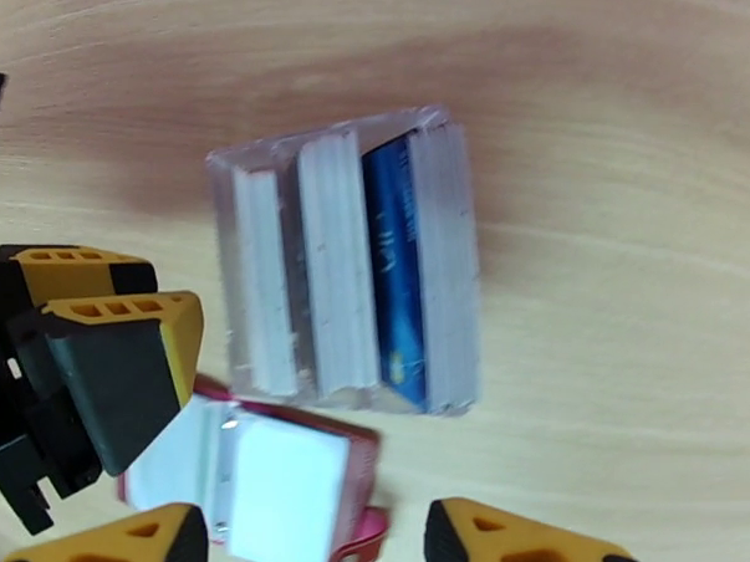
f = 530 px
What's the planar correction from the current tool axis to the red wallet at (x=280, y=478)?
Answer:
1.7cm left, then 13.0cm down.
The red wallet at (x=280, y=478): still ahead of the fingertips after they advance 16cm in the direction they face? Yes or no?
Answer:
No.
